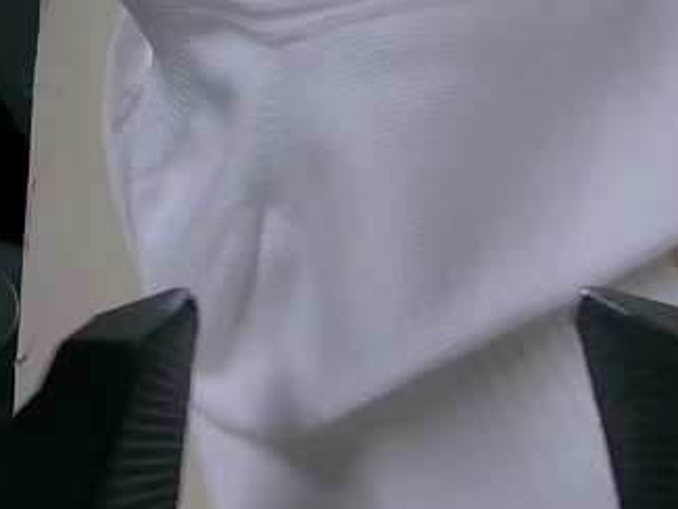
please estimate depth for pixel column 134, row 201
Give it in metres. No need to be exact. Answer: Roughly 0.16 metres.
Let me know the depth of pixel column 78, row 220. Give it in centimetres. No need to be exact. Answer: Pixel column 78, row 220 sits about 16 centimetres away.
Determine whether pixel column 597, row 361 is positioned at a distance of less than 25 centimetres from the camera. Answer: yes
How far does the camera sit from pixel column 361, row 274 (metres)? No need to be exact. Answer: About 0.13 metres.
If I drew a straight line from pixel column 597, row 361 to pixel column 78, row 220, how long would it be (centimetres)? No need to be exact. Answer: Around 10 centimetres, point to point.
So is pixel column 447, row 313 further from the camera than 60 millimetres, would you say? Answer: yes
